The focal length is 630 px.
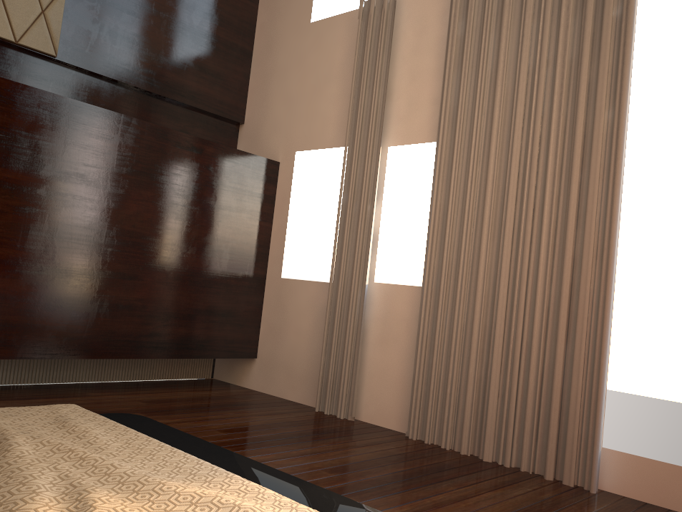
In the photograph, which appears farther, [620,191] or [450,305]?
[450,305]

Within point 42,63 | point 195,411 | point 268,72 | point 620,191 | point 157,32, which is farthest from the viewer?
point 268,72

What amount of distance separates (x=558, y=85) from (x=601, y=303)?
138cm

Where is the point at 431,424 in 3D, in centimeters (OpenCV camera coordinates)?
(61, 113, 428)

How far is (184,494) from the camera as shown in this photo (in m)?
1.62

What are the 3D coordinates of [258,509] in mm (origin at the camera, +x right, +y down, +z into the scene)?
(-204, 626, 1576)

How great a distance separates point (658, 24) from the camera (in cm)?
429

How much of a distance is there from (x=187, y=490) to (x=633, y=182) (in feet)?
12.2

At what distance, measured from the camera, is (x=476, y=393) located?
4.14m

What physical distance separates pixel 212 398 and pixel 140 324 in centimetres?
83

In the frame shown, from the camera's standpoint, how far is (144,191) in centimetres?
478

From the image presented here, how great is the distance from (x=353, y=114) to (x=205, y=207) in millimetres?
1431

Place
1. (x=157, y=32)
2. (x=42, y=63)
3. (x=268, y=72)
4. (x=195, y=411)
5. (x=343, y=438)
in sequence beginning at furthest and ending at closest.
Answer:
1. (x=268, y=72)
2. (x=157, y=32)
3. (x=42, y=63)
4. (x=195, y=411)
5. (x=343, y=438)

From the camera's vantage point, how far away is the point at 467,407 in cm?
410

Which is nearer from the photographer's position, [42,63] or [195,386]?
[42,63]

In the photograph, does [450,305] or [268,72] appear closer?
[450,305]

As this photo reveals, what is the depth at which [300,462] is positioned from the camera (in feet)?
11.4

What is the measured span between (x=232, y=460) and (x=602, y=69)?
3.08m

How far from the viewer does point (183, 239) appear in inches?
199

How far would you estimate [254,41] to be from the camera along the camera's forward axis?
625 cm

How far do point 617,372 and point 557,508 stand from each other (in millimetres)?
1389

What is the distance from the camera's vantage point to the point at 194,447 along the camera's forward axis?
2.31 meters

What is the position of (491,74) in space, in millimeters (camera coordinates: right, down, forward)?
(1031, -1242, 4326)
